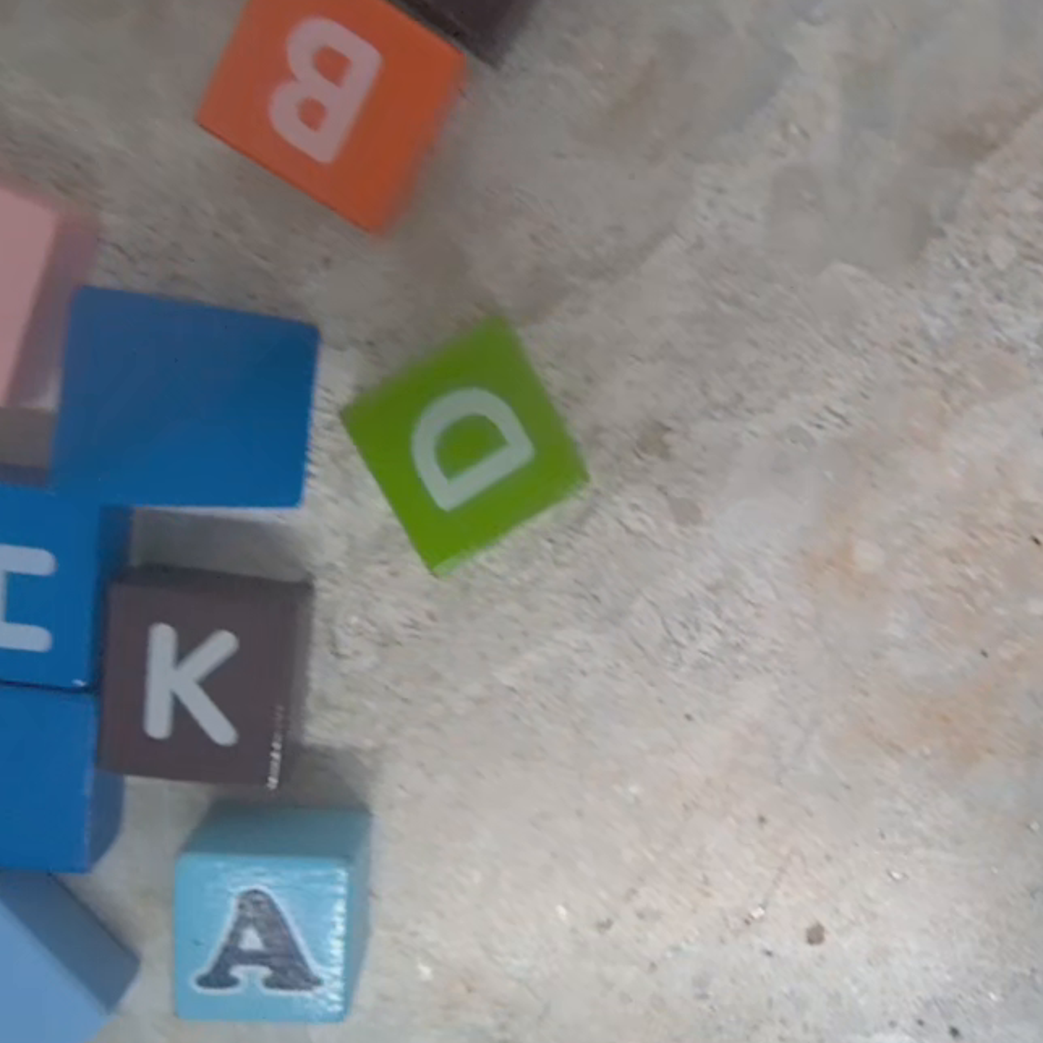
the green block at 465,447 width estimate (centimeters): 3
